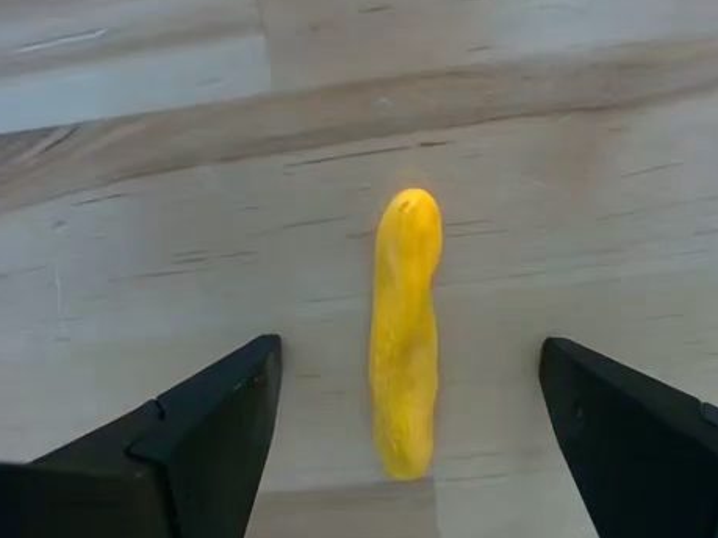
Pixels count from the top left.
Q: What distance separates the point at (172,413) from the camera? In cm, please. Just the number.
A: 6.9
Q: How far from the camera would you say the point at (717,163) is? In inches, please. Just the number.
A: 3.6
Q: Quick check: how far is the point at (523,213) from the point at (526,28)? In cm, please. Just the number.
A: 3.2
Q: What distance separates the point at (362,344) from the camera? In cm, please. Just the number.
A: 11.1
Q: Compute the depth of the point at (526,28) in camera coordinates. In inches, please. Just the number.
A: 3.3
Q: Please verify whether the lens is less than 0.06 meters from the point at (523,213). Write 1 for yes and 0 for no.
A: 0
